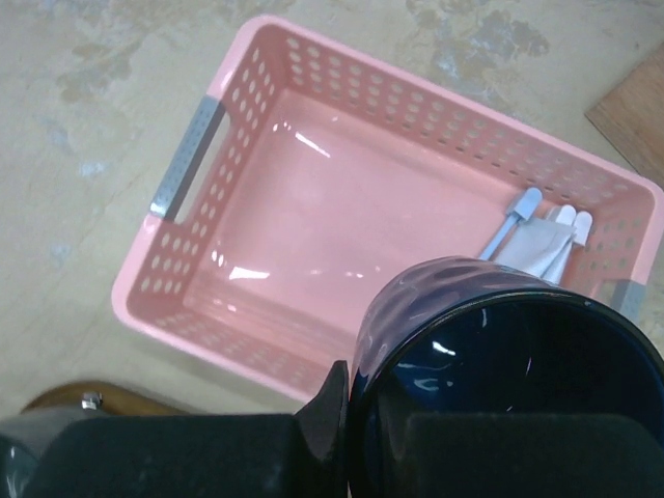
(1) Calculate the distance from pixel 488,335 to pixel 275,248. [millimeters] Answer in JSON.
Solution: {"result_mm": 210}
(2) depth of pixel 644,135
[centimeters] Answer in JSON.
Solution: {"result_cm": 34.3}
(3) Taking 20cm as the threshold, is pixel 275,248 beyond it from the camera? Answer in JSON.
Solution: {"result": true}
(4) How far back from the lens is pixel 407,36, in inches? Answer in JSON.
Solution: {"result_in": 14.7}
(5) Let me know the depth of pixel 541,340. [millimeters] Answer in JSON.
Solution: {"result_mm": 165}
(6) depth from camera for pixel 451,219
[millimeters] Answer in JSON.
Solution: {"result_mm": 352}
